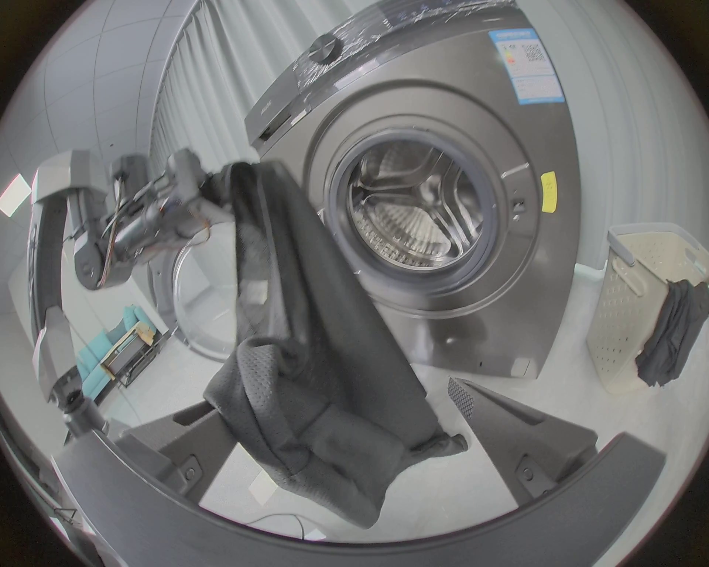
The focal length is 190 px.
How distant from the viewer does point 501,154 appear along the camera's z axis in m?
0.191

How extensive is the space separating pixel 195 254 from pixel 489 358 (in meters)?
0.724

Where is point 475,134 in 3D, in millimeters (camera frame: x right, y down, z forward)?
(165, -204, 195)

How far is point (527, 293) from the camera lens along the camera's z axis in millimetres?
269

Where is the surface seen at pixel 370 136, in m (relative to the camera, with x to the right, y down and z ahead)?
(0.026, -0.239, 0.264)

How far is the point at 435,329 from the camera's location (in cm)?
44.0

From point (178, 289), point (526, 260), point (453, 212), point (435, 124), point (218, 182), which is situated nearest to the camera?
point (218, 182)

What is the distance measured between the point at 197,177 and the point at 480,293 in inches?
17.69

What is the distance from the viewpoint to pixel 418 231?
2.062ft

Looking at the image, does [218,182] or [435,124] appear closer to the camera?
[218,182]

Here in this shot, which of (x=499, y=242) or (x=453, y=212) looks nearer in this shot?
(x=499, y=242)

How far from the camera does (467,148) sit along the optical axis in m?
0.212

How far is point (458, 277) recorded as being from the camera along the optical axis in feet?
1.109

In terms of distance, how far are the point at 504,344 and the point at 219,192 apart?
1.825 feet

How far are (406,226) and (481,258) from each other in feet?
1.284

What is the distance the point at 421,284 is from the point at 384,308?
12.7 cm

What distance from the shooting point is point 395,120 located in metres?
0.236

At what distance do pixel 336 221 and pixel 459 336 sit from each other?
1.279 ft

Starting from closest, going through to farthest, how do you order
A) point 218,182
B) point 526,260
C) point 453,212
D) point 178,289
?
point 218,182 < point 526,260 < point 178,289 < point 453,212

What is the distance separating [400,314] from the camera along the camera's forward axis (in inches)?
18.63

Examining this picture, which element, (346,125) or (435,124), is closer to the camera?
(435,124)

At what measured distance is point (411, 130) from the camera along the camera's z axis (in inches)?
9.11

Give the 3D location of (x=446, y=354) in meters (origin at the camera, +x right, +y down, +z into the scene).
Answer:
(0.246, 0.192, 0.471)
